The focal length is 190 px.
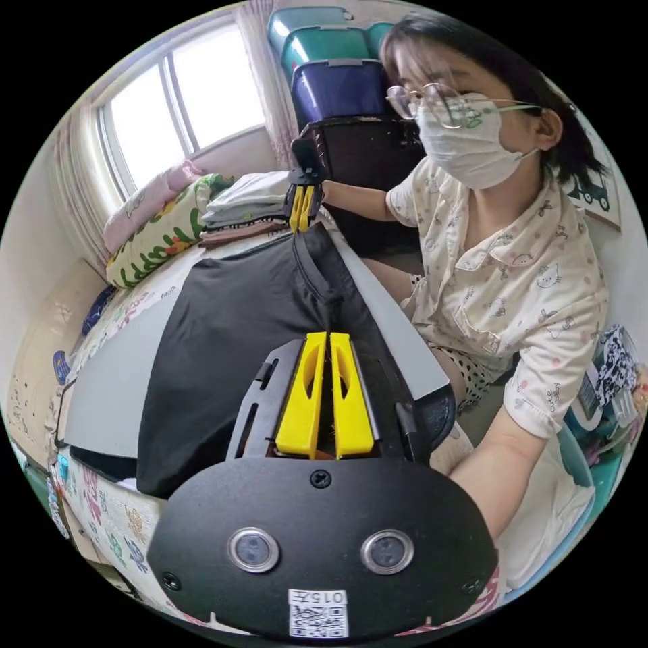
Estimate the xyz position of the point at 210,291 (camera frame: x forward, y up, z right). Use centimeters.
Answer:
(87.4, 21.1, -60.6)

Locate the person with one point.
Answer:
[513, 270]

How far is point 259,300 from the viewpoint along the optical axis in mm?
731

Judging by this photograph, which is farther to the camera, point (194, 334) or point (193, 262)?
point (193, 262)

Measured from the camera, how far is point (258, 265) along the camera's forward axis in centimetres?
90.1

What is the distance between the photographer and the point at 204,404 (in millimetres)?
513

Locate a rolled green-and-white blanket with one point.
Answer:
(162, 236)

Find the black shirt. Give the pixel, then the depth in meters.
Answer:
(229, 338), 0.646 meters

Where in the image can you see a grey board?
[108,398]

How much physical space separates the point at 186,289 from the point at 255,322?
0.71 m

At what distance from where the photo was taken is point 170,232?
4.873ft

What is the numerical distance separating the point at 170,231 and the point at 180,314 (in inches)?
59.78

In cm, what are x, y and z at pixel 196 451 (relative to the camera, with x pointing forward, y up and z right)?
(41.7, -35.8, -38.5)

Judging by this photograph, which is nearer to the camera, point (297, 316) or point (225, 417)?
point (225, 417)

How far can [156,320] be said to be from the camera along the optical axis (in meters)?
0.93

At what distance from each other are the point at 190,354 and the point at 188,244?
179.2cm

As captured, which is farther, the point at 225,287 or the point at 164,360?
the point at 225,287

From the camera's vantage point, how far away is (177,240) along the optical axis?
1.57 metres

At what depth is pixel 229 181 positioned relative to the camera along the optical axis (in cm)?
180.5

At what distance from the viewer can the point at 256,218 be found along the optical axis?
1.24m

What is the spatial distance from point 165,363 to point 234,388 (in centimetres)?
44.0
